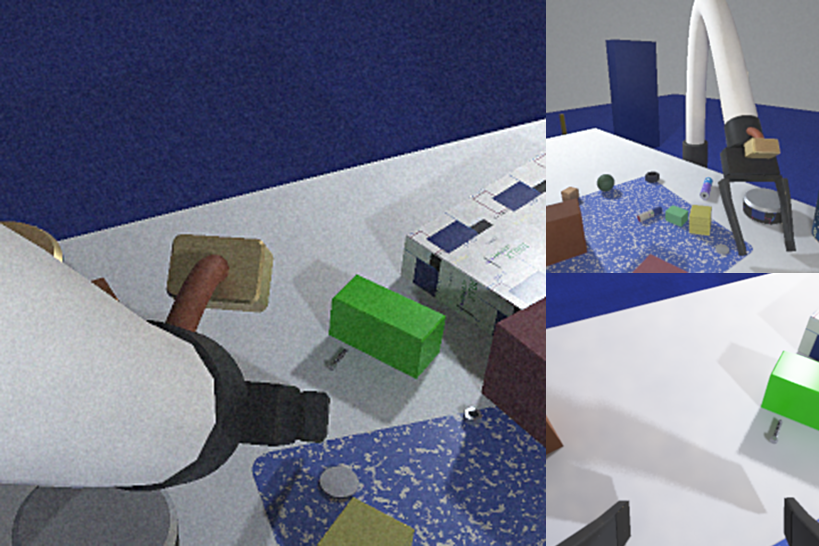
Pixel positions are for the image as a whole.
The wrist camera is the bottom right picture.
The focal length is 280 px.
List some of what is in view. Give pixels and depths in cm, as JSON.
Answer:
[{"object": "block", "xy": [818, 395], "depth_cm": 16.1}, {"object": "bolt", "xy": [776, 433], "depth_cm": 17.7}]

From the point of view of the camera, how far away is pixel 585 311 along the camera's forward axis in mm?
1396

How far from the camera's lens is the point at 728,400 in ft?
0.66

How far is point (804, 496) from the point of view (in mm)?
152

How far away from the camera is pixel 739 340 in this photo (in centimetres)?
24.8

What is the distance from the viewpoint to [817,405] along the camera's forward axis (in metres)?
0.17

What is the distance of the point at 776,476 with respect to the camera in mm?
161

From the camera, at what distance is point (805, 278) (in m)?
0.33

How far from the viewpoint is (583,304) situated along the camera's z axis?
143.5 centimetres
